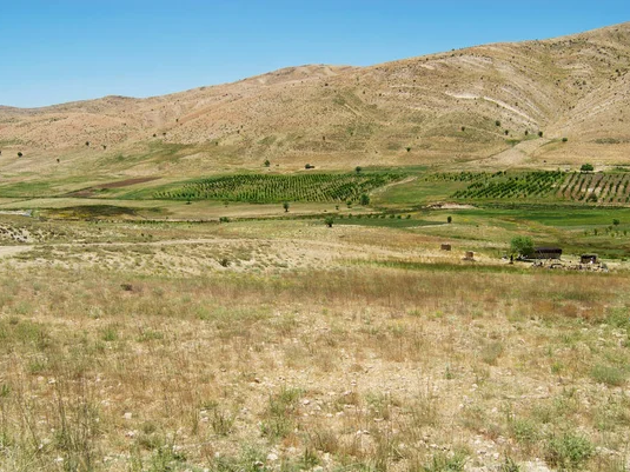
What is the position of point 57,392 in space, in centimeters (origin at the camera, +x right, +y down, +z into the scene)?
(-591, 359, 1150)

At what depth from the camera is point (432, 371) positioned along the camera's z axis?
1398 centimetres

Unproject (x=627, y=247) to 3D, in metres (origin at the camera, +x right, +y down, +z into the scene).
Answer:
(40.47, 1.54, 64.64)

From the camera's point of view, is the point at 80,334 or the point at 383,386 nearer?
the point at 383,386

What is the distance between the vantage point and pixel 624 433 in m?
10.4

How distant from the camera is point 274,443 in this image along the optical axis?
9676 millimetres

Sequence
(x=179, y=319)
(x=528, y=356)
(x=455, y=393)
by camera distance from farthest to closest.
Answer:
(x=179, y=319), (x=528, y=356), (x=455, y=393)

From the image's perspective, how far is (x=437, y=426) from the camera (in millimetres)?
10398

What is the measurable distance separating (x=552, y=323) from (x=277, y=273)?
2164 centimetres

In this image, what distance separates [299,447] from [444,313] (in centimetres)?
1341

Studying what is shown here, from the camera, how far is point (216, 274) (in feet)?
119

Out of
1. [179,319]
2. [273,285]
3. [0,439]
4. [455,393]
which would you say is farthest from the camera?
[273,285]

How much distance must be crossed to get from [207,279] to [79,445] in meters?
22.9

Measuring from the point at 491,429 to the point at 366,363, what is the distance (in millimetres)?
4796

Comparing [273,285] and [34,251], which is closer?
[273,285]

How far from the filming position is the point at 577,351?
1587cm

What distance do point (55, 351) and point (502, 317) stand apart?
1685 centimetres

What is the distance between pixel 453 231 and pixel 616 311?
58334 millimetres

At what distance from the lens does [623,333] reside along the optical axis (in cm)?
1839

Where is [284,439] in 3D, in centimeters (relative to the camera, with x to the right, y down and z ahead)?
(-60, 399, 981)

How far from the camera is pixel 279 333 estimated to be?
17523 millimetres

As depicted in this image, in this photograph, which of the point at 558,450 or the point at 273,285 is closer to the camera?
the point at 558,450

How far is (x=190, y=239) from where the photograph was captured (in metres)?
54.8
